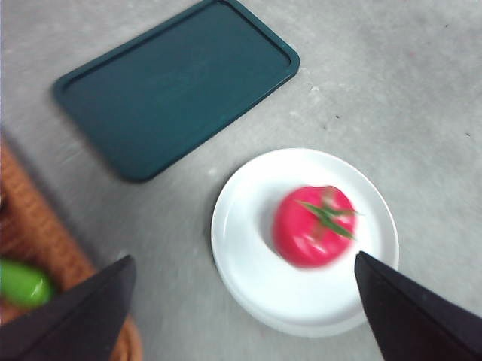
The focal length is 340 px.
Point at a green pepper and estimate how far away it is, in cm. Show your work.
Position in the image: (25, 286)
Opposite edges: (17, 305), (30, 266)
Apparent size = sqrt((30 - 17)^2 + (305 - 266)^2) = 41 px
True size: about 3.2 cm
Depth = focal length * true size / apparent size = 340 * 3.2 / 41 = 26.5 cm
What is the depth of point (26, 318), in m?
0.08
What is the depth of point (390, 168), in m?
0.40
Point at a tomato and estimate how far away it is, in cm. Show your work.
Position in the image: (315, 217)
Opposite edges: (273, 226), (355, 226)
Apparent size = 355 - 273 = 82 px
True size: about 7.3 cm
Depth = focal length * true size / apparent size = 340 * 7.3 / 82 = 30.3 cm
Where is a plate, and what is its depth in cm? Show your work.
Position in the image: (315, 302)
Opposite edges: (255, 317), (349, 164)
Apparent size = sqrt((349 - 255)^2 + (317 - 164)^2) = 180 px
True size: about 18.7 cm
Depth = focal length * true size / apparent size = 340 * 18.7 / 180 = 35.3 cm
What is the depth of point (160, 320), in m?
0.31
